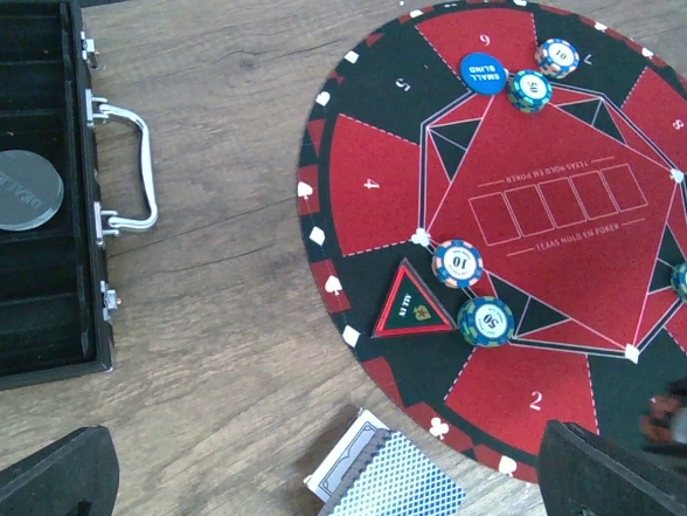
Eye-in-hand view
1. how much to nudge the hand left or right for the black case at (30, 298)
Report lengths in centimeters.
Left by 19.6 centimetres.
2. How much reach is still needed along the approach axis to get level with the black case at (30, 298) in centimeters?
Roughly 19.8 centimetres.
